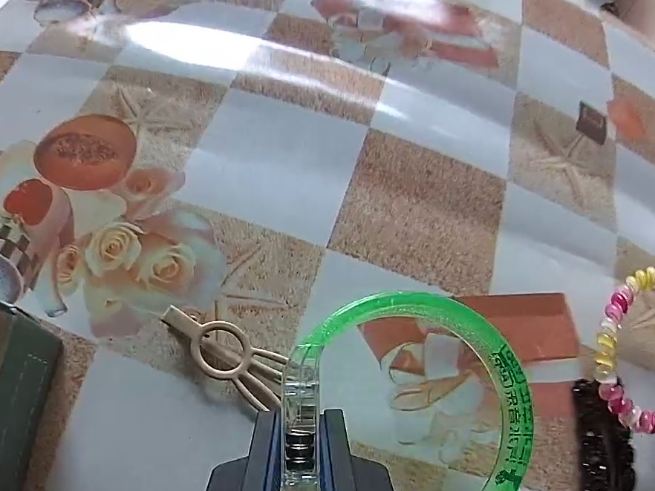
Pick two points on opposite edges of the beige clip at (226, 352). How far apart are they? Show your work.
Real size ≈ 1.9 cm
Edge pixels: (210, 376), (242, 330)
Size in the image = √((242 − 210)² + (376 − 330)²) = 56 px
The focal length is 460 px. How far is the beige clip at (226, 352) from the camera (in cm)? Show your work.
Distance from the camera = focal length × real size ÷ size in the image = 460 × 1.9 ÷ 56 = 15.6 cm
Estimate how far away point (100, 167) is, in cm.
17.5
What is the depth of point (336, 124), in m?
0.188
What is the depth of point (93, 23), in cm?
20.3
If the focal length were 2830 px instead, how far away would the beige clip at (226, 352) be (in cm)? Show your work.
Distance from the camera = focal length × real size ÷ size in the image = 2830 × 1.9 ÷ 56 = 96.0 cm
